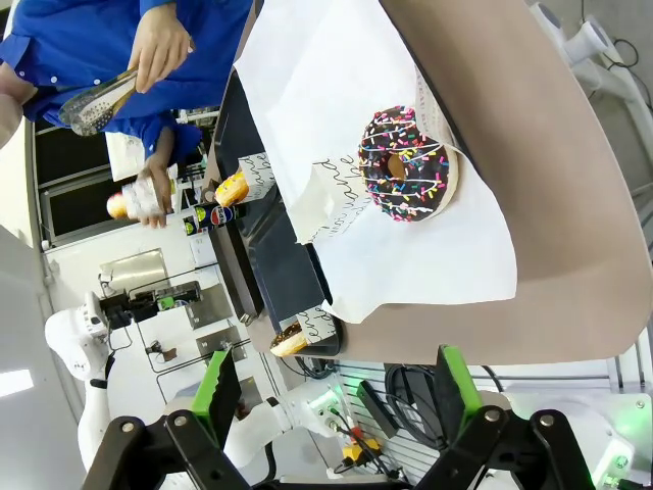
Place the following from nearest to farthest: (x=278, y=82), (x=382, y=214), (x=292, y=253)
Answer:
(x=382, y=214) → (x=278, y=82) → (x=292, y=253)

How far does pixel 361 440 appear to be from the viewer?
915mm

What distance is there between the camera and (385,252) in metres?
0.37

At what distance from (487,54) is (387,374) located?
0.65 meters

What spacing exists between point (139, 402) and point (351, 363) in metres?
2.90

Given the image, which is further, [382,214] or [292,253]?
[292,253]

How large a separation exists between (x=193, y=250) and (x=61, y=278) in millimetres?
1362

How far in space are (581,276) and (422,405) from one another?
1.779ft

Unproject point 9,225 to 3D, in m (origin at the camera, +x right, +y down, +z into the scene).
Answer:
(-2.779, -0.238, 2.366)

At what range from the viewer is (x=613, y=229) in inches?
7.12

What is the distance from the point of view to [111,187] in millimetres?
3208

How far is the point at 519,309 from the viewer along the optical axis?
10.42 inches

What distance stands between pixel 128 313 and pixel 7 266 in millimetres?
2513

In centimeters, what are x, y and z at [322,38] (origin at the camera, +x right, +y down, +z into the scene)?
(-0.5, -22.4, 34.3)

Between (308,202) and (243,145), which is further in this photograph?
(243,145)

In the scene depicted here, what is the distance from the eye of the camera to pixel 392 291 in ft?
1.09

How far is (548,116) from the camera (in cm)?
20.1

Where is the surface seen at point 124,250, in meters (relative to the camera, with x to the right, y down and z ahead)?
(-1.931, -0.016, 3.170)

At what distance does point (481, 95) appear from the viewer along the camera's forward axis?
241 millimetres

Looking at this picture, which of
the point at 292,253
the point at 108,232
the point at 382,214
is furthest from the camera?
the point at 108,232

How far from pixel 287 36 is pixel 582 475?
47.1cm

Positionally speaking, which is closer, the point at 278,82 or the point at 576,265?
the point at 576,265

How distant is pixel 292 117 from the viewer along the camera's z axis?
1.415 feet
